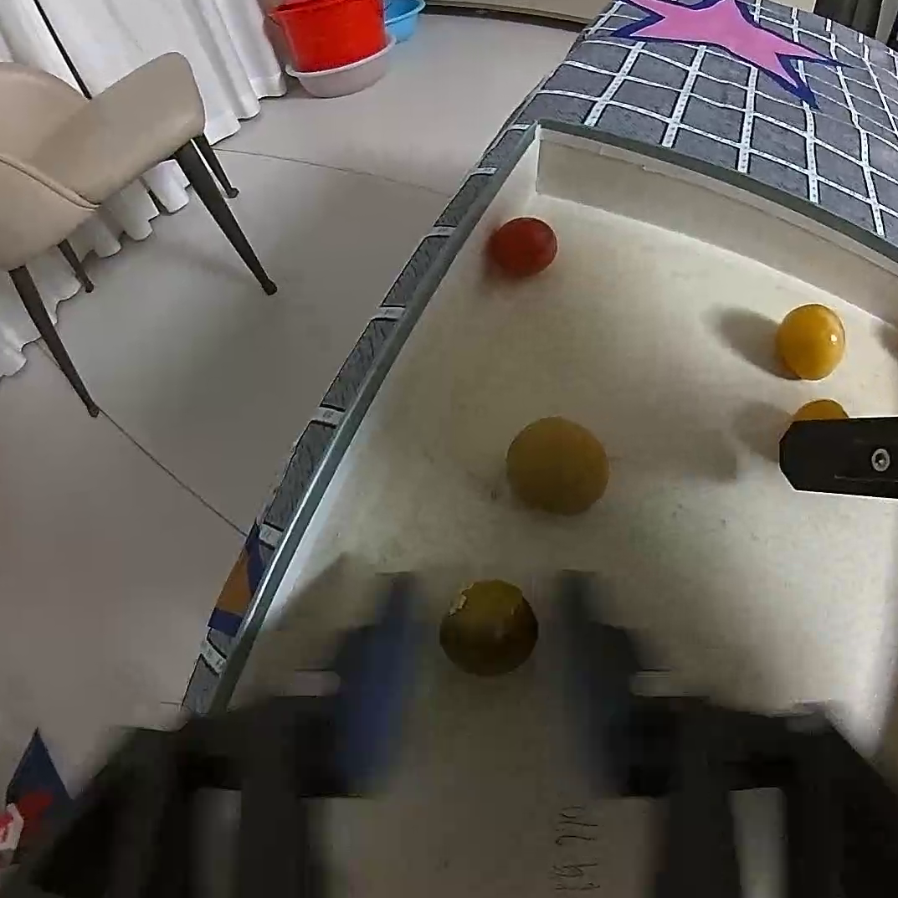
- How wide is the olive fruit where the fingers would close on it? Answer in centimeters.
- About 2.2 centimeters
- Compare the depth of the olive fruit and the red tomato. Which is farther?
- The red tomato
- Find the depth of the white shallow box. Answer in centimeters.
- About 14.6 centimeters
